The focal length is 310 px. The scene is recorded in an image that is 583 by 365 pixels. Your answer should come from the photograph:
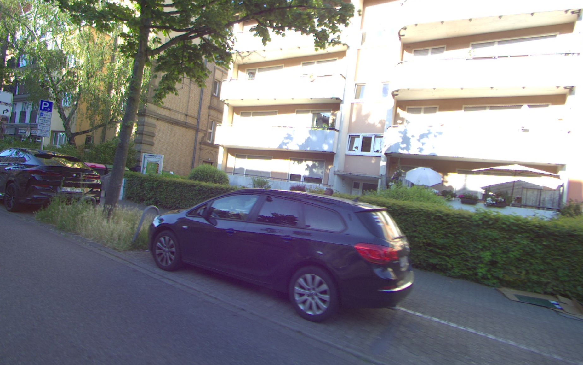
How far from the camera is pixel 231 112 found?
20.9 m

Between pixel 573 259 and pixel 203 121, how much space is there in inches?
943

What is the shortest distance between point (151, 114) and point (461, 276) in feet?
68.4

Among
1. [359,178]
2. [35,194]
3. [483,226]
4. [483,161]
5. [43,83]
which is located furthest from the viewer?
[43,83]

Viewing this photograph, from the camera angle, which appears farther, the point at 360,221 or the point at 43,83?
the point at 43,83

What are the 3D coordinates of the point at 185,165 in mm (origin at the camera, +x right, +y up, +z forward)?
(-8342, 1310, 24463)

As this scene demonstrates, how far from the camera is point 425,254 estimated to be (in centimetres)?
743

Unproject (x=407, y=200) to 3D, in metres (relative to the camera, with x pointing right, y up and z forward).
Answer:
(3.56, -0.54, 9.53)

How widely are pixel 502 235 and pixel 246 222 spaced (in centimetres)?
559

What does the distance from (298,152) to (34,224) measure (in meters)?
13.0

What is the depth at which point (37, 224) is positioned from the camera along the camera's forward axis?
7067 mm

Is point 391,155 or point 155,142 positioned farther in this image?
point 155,142

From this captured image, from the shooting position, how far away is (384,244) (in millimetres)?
3631

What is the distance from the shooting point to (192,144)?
24.9 m

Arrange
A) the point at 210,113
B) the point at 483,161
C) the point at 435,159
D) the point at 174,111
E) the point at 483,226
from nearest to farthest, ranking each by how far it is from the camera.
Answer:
the point at 483,226
the point at 483,161
the point at 435,159
the point at 174,111
the point at 210,113

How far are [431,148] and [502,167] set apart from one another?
3016 millimetres

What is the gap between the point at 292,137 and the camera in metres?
17.0

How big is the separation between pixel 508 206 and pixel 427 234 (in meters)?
7.80

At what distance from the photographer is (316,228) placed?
4029 millimetres

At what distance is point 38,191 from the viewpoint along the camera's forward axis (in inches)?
306

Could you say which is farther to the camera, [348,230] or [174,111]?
[174,111]

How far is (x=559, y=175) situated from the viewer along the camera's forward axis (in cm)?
1189

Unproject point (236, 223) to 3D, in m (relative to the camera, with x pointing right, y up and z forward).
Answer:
(-0.80, -0.56, 4.48)
